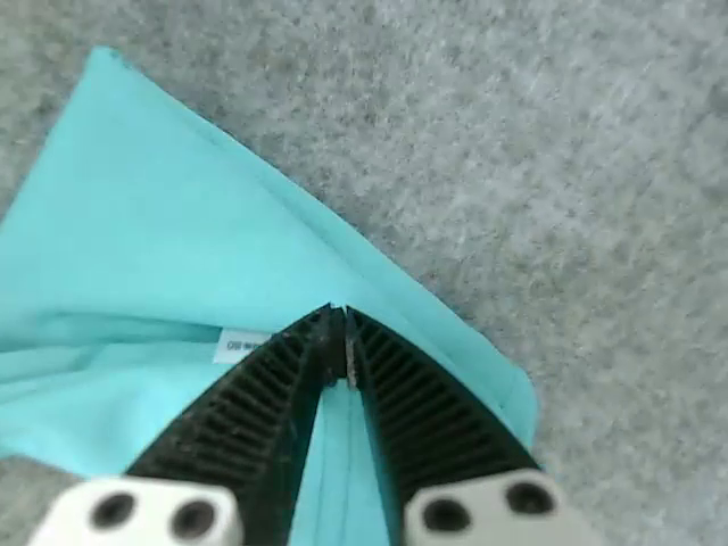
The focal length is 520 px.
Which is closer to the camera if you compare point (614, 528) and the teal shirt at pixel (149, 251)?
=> the teal shirt at pixel (149, 251)
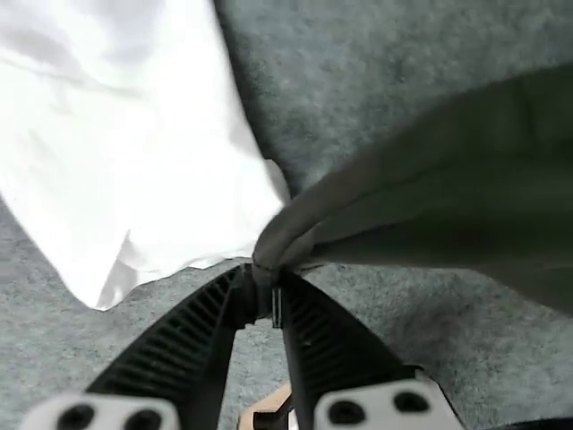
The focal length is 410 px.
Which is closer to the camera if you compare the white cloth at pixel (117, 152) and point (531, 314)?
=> the white cloth at pixel (117, 152)
